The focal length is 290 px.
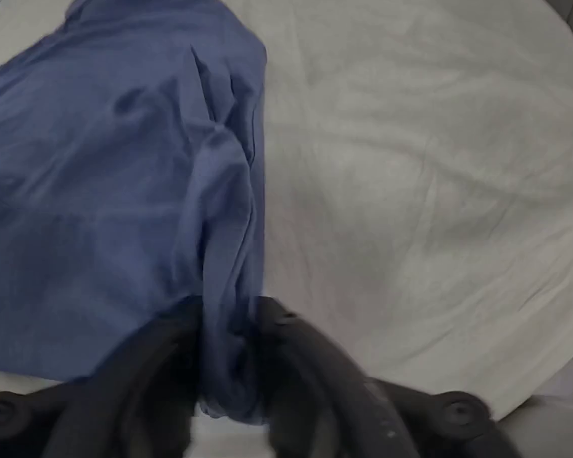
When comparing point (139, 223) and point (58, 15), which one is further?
point (58, 15)

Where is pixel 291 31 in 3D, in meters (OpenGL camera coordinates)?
(0.011, 0.177, -0.218)

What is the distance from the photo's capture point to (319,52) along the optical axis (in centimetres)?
20.7

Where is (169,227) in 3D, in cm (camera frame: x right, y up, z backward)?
(-6.6, -0.1, -15.4)

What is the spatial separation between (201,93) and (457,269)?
0.673 feet

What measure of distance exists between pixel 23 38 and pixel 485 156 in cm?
60.3

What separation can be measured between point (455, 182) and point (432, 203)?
0.085 ft

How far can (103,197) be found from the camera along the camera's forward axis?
0.16 metres

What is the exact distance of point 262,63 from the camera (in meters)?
0.20

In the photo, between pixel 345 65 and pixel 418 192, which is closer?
pixel 418 192

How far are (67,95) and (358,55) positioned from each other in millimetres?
261

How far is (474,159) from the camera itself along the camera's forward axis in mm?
177

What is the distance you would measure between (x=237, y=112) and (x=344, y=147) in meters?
0.07

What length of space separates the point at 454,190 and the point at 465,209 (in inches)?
0.57

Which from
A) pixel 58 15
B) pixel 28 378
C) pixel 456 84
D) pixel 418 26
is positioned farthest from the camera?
pixel 58 15

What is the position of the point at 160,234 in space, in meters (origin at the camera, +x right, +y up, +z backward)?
(-0.072, -0.005, -0.153)

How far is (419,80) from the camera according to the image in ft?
0.66

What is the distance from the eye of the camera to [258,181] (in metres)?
0.17

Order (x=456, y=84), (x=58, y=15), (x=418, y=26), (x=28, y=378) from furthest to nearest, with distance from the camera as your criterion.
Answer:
(x=58, y=15) > (x=418, y=26) > (x=456, y=84) > (x=28, y=378)

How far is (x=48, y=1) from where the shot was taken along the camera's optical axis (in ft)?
0.98

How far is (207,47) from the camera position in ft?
0.65

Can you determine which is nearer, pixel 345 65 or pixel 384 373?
pixel 384 373

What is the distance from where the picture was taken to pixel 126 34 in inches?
7.99
